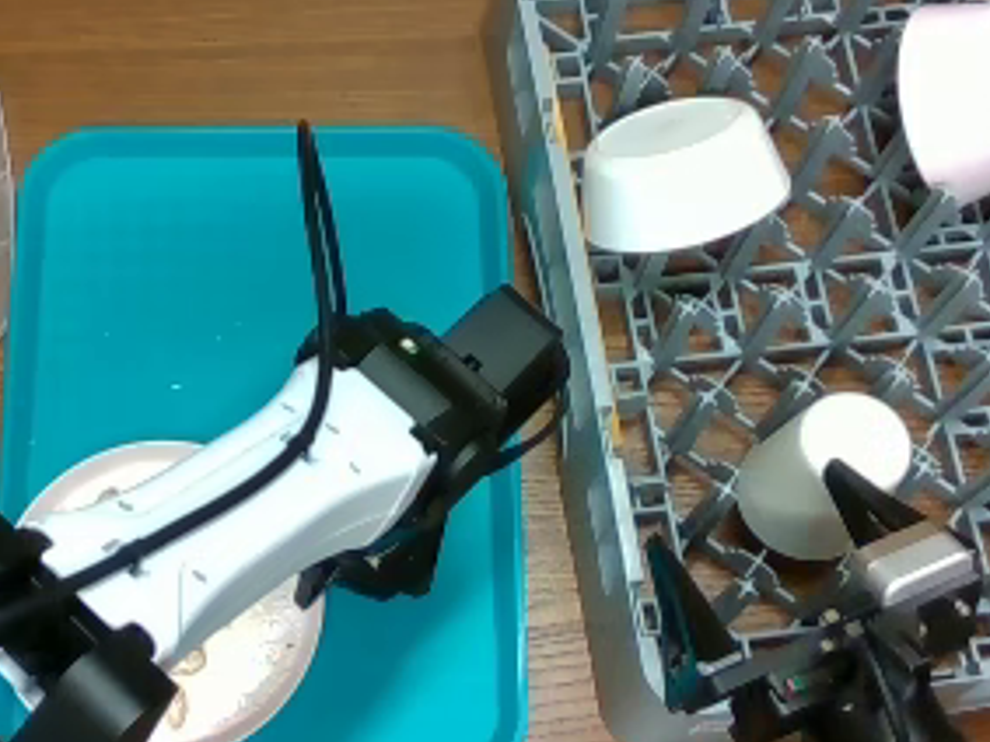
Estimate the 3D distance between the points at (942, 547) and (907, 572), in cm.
2.7
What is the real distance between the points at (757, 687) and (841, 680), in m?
0.035
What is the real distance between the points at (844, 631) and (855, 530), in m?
0.085
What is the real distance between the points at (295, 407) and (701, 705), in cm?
24.7
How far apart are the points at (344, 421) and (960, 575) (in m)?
0.317
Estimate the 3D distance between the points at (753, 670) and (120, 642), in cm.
32.7
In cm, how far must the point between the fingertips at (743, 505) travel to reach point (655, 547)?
5.1
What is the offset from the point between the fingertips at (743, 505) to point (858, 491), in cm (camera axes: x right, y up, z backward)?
5.0, 0.7, 1.3
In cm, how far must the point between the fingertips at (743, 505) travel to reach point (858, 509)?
5.5
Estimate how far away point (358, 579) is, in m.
0.789
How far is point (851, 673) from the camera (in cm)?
67.7
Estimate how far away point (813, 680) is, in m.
0.675
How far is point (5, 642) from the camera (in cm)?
50.1
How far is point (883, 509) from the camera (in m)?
0.724
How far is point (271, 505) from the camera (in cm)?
53.9
